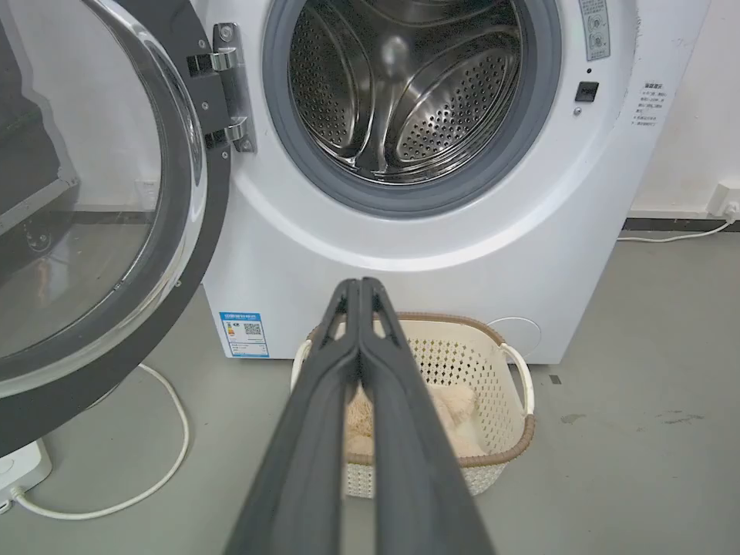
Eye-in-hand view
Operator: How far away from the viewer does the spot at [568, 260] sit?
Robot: 0.544 meters
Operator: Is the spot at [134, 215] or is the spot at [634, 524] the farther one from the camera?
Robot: The spot at [634, 524]
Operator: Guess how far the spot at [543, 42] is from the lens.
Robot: 0.397 meters
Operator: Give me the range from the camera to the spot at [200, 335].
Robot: 0.785 meters
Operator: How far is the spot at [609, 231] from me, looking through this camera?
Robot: 0.512 meters
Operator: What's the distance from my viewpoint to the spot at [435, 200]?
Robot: 0.517 meters
